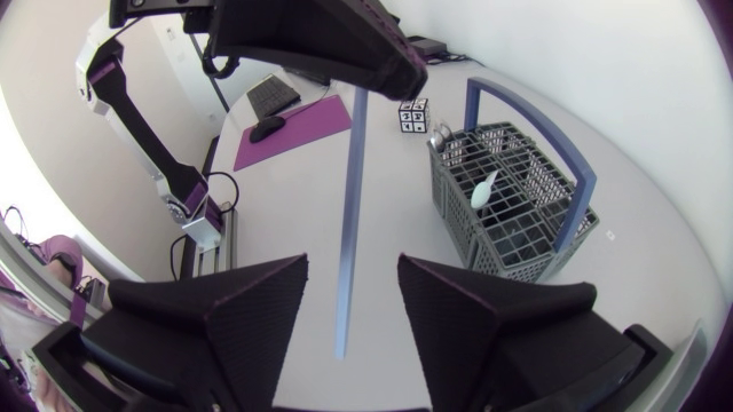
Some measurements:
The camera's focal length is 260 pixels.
Q1. Please report the distance between the lens and the surface at (138, 210). In m, please. Just the number.
A1. 1.260

Q2. Please report the distance between the lens and the surface at (462, 112). In m, please. Just the number.
A2. 0.600

Q3. Please report the distance between the lens and the surface at (198, 68). In m, please. Just the number.
A3. 2.139

Q4. Please report the distance between the lens and the surface at (456, 109). In m, please. Just the number.
A4. 0.617

